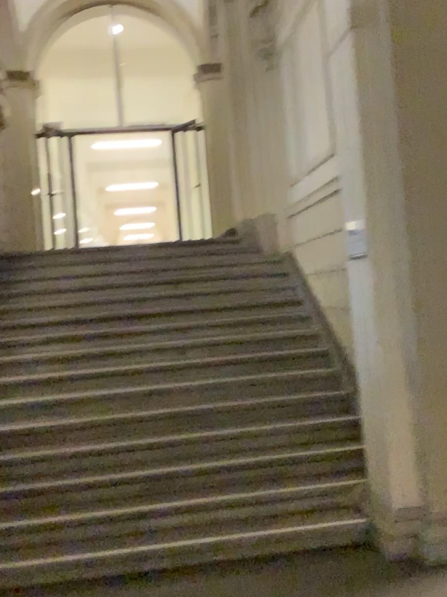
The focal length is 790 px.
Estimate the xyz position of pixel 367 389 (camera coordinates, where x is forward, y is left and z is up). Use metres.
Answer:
(4.79, -0.87, -0.55)

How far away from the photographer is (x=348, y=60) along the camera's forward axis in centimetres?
461

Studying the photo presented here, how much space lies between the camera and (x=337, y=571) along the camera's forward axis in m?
4.41

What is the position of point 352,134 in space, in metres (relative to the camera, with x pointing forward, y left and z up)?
(4.62, -0.77, 0.98)

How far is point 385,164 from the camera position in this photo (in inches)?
178

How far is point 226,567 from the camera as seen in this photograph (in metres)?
4.62

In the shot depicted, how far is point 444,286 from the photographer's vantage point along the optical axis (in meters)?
4.49

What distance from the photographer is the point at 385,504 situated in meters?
4.65

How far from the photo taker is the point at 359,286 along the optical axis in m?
4.75

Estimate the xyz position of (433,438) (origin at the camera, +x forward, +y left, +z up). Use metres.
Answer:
(4.49, -1.19, -0.79)

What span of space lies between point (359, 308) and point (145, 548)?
1.90 meters

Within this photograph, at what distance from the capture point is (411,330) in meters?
4.48

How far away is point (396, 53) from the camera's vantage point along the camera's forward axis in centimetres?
449
